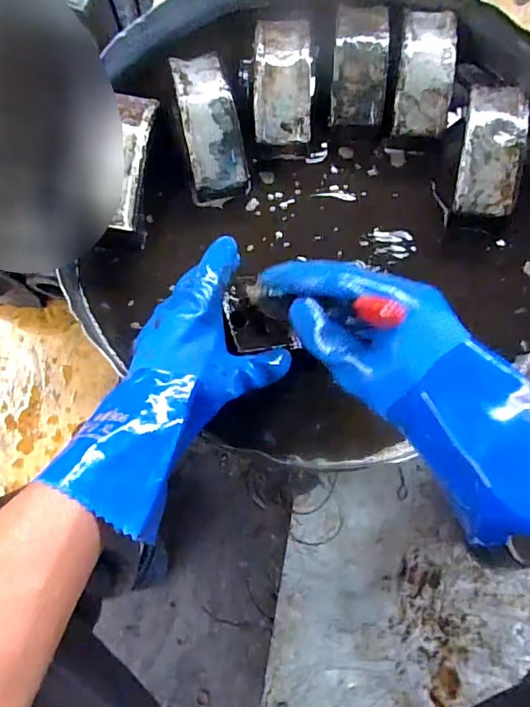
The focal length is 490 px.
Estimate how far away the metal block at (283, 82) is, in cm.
56.1
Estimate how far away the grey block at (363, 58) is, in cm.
56.2
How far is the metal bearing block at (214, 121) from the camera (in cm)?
55.5
